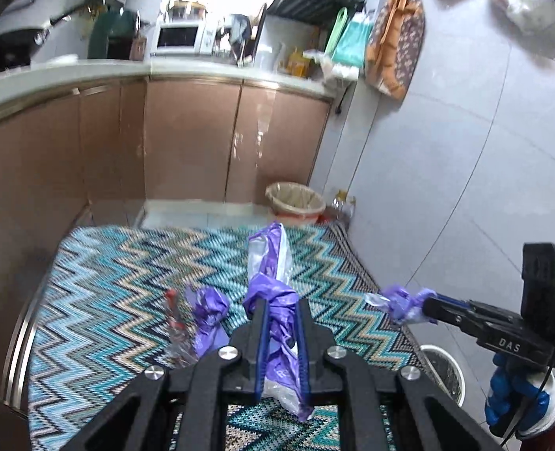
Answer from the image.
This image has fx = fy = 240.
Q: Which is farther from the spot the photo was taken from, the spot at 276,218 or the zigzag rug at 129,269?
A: The spot at 276,218
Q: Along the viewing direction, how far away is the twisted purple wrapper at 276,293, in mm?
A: About 124 mm
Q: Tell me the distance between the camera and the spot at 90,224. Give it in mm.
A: About 544 mm
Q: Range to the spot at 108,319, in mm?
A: About 253 mm
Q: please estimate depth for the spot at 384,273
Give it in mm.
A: About 930 mm
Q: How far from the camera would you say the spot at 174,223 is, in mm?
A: About 1211 mm
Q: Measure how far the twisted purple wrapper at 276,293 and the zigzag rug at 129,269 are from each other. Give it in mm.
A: About 318 mm
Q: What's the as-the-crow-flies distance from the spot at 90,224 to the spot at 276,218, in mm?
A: About 762 mm
